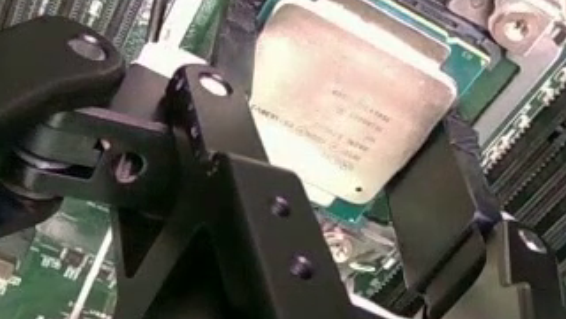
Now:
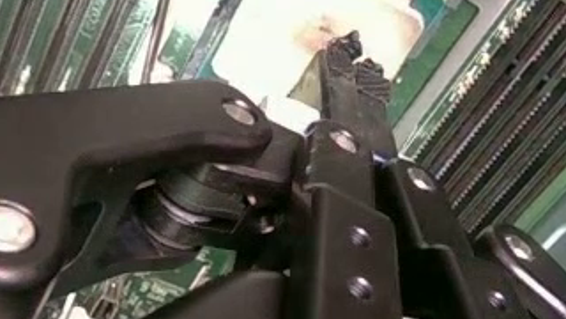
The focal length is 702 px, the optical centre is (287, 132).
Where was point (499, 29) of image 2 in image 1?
[542, 90]
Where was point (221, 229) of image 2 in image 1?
moved
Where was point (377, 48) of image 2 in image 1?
[400, 117]
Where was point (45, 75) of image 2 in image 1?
hidden
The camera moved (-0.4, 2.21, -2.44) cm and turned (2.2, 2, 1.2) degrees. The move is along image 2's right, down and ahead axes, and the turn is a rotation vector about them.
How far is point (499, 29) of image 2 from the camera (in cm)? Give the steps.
Same point in image 1: (542, 90)
Lens distortion: small
Corrected for the turn = (542, 90) rotated by (-2.2, -2, -1.2) degrees = (514, 112)
Shift in y = 112 − 29 = 83 px
Pixels from centre = 112 − 132 = -20 px
Depth = (focal length × move down − pixels from centre × move ahead) / shift = (702 × 2.21 − (-20) × (-2.44)) / 83 = (1551.42 − 48.8) / 83 = 1502.62 / 83 = 18.1 cm
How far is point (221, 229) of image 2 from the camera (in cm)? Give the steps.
Same point in image 1: it moved, so can't triangulate
Estimated depth ≈ 11.1 cm
